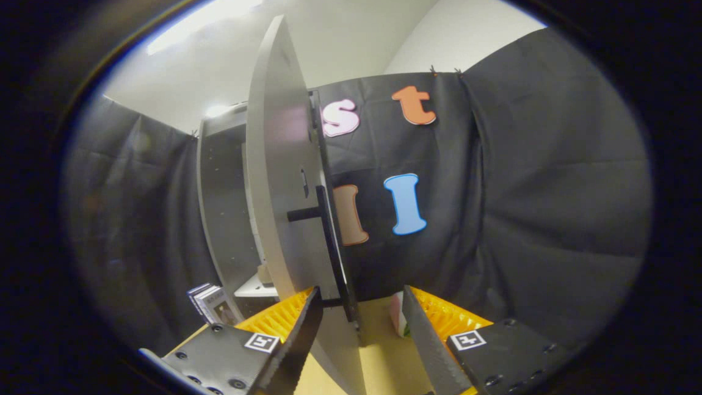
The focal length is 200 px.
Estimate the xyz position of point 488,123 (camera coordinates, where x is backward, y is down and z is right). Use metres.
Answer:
(-0.712, -0.414, 0.627)

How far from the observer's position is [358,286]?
0.95m

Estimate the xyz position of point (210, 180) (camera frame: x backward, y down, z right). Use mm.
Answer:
(-505, -69, -434)

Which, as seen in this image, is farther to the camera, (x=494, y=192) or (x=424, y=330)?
(x=494, y=192)

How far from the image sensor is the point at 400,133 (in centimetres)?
90.5

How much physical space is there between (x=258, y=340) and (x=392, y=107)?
1076 mm

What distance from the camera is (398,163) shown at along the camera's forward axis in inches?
35.84

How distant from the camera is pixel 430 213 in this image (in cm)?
88.7

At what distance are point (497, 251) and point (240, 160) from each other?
4.083ft

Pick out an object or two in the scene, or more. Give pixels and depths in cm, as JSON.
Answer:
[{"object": "cabinet", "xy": [224, 209], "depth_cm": 56.6}]

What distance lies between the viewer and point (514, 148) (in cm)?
58.9

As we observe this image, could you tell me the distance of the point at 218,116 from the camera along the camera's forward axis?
49.5 cm

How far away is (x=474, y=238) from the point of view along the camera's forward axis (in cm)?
84.4

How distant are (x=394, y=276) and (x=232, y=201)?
844 mm

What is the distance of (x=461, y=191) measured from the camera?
82.2 centimetres

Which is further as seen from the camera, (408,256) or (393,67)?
(393,67)

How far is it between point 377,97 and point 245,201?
86.3cm

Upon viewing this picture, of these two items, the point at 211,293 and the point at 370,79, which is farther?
the point at 370,79
